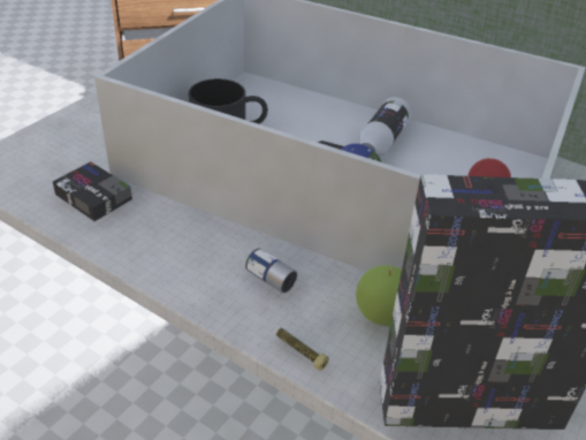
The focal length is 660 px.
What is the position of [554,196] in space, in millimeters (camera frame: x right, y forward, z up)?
(214, 538, 20)

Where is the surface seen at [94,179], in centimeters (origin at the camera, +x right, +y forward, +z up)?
(-28.7, 96.1, 6.0)

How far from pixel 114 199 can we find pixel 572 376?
2.063 ft

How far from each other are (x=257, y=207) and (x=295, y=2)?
435mm

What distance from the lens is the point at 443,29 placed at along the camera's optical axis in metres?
1.305

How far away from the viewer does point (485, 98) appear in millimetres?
1080

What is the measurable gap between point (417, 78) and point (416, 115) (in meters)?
0.071

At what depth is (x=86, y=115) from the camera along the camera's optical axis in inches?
44.80

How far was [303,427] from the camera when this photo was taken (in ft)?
5.467

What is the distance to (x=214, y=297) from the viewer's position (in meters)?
0.831

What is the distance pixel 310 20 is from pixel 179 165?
0.399m

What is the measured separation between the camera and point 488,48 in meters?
1.029

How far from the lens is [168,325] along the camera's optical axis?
1.898 metres

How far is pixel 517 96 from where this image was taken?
3.452 ft

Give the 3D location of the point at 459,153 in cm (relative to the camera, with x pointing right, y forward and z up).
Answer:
(27.8, 109.1, 11.0)

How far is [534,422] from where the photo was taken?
0.697m
